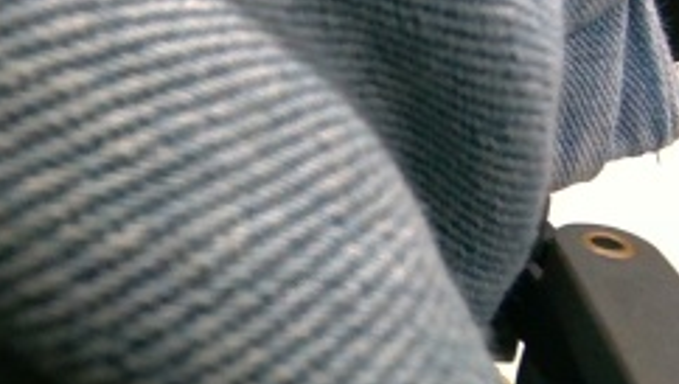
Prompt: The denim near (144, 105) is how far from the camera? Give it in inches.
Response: 1.7 inches or so.

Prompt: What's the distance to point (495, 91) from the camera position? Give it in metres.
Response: The depth is 0.063 metres.

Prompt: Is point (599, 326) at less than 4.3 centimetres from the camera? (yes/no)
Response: No

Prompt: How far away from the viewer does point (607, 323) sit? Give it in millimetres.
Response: 67 millimetres or so.

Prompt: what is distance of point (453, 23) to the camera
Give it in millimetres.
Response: Roughly 59 millimetres.

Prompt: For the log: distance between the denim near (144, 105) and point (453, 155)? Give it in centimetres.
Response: It comes to 3.6 centimetres.

